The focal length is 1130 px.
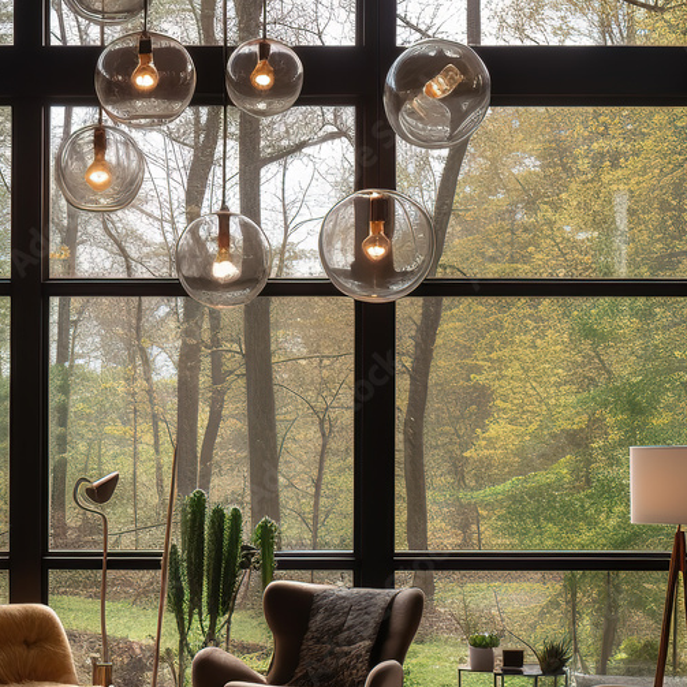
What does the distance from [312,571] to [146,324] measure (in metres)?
1.56

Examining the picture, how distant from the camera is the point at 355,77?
19.7 feet

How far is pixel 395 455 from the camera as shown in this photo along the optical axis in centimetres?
593

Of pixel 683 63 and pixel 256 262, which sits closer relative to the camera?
pixel 256 262

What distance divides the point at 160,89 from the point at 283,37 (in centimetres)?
357

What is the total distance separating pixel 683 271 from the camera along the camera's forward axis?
6197 millimetres

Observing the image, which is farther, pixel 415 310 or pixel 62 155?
pixel 415 310

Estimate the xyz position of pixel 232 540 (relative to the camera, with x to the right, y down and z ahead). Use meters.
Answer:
(-0.53, 0.95, 5.38)

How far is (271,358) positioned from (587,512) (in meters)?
1.84

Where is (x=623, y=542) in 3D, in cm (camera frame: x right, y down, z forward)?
(146, 105, 606)

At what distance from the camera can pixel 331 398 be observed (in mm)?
5947

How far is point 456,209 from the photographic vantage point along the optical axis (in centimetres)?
607

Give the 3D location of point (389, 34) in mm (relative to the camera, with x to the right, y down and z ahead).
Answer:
(228, -1597, 6056)

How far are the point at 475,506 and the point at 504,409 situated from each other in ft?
1.73

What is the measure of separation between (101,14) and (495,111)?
3562mm

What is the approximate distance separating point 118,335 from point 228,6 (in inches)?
72.8

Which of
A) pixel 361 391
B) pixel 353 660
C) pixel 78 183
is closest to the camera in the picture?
pixel 78 183

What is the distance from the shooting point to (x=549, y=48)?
6.10 meters

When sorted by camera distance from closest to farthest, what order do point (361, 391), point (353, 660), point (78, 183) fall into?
point (78, 183) → point (353, 660) → point (361, 391)

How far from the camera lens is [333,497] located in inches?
234

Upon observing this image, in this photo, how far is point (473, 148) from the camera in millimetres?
6101

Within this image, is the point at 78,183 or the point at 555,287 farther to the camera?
the point at 555,287

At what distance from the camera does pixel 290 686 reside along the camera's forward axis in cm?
502
